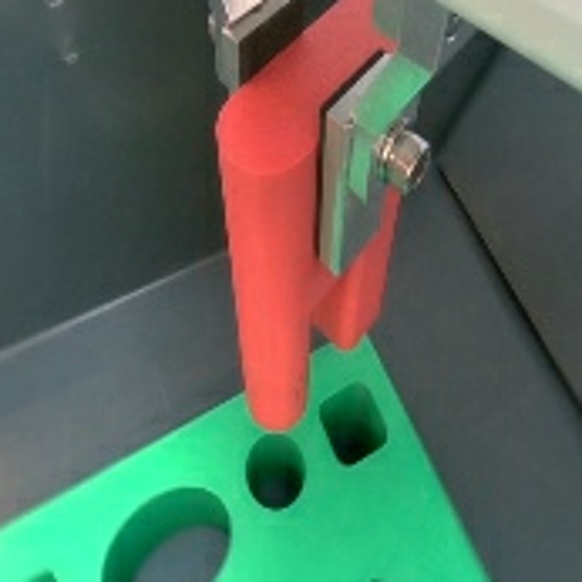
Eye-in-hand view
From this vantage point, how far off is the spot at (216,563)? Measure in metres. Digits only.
0.261
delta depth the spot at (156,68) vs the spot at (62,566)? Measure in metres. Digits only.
0.057
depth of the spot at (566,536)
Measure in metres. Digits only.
0.274
